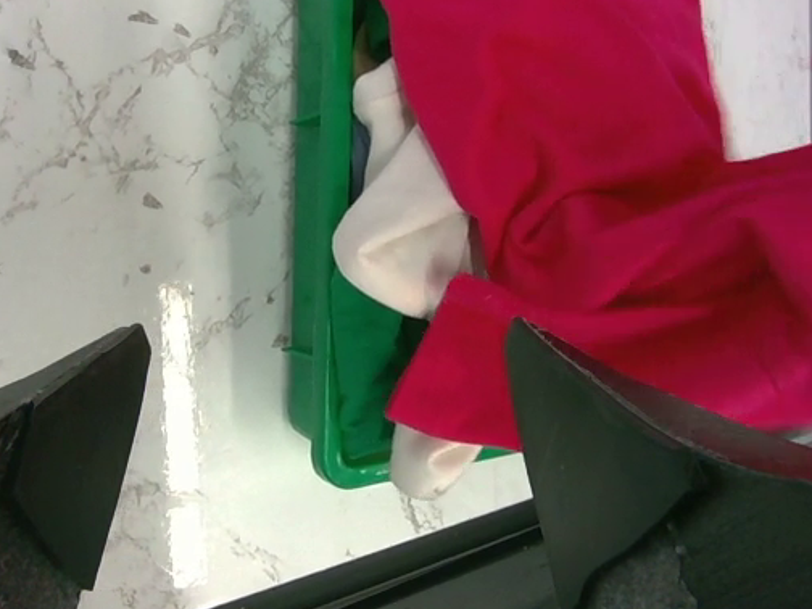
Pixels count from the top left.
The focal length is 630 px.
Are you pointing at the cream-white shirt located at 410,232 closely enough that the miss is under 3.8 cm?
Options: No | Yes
No
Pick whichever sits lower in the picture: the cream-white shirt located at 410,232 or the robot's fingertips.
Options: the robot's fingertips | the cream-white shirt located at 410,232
the robot's fingertips
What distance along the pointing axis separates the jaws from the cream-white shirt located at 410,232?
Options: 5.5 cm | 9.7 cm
9.7 cm
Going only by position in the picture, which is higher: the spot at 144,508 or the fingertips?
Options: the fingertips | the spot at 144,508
the fingertips
